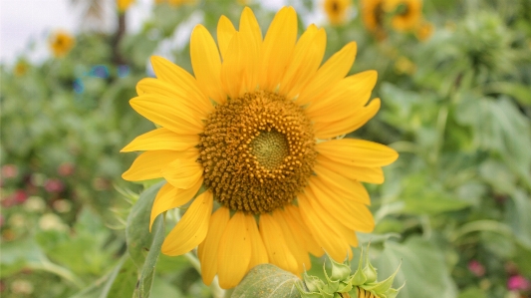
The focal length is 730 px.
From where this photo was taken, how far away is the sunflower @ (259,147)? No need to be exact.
Estimated at 45 cm.
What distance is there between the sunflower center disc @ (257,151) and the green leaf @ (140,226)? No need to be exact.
The distance is about 9 cm.
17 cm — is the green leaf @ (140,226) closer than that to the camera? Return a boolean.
False
